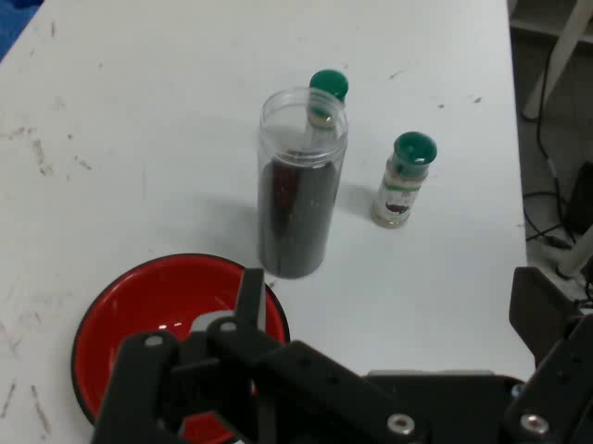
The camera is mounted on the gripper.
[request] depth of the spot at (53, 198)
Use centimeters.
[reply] 54 centimetres
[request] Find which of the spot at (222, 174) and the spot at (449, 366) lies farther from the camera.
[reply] the spot at (222, 174)
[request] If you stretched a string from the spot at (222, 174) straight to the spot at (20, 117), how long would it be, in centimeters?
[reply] 23 centimetres
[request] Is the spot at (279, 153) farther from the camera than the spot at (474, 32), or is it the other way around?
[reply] the spot at (474, 32)
